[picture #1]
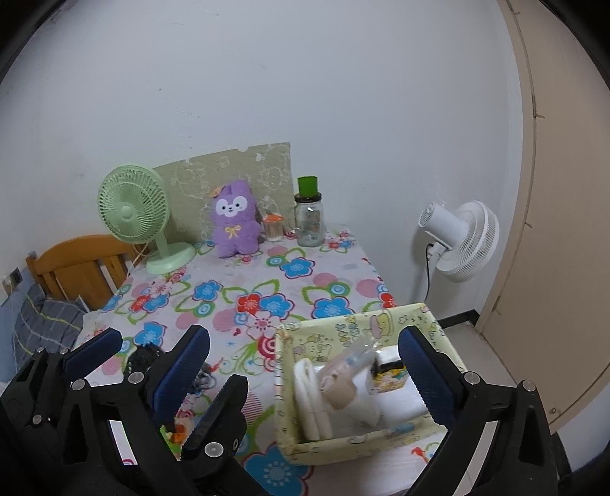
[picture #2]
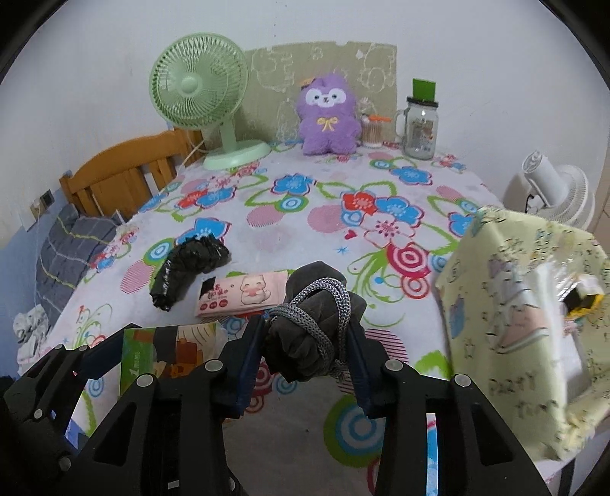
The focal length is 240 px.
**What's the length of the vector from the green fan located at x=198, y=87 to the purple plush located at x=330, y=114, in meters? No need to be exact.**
0.28

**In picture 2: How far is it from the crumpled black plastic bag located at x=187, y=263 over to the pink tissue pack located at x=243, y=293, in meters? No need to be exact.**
0.07

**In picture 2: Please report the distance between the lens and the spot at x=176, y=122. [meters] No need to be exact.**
0.38

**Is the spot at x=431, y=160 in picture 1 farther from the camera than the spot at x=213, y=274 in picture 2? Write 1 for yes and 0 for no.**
1

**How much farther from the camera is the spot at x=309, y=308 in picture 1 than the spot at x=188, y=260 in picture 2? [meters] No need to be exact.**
0.22

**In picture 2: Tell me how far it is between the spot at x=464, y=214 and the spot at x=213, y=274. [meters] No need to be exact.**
0.35

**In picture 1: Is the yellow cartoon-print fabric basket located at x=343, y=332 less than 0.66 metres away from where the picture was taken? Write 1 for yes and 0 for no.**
1

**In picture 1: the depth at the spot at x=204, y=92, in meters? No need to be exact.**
0.52

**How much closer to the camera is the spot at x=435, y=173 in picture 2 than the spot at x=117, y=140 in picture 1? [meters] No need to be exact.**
0.13

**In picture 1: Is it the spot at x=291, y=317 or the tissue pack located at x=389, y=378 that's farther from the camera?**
spot at x=291, y=317

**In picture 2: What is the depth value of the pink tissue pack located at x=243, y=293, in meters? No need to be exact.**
0.21

